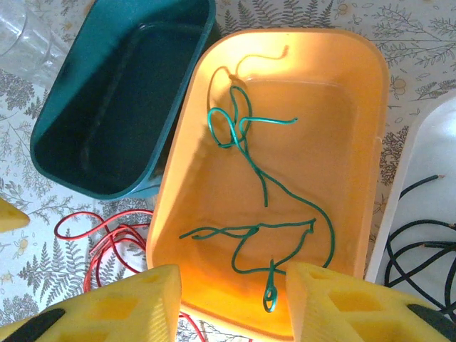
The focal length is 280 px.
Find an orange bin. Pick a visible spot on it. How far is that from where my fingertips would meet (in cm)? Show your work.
Where the fingertips would meet: at (233, 276), depth ~ 9.3 cm
Orange bin: at (323, 78), depth ~ 26.7 cm
Ahead = object depth - fingertip depth = 26.7 - 9.3 = 17.4 cm
Right of the fingertips ~ 8.9 cm
Down from the fingertips ~ -12.5 cm
Total distance = sqrt(ahead**2 + right**2 + down**2) = sqrt(17.4**2 + 8.9**2 + (-12.5)**2) = 23.2 cm
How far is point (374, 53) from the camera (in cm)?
20.9
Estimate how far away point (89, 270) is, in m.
0.304
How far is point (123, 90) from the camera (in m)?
0.361
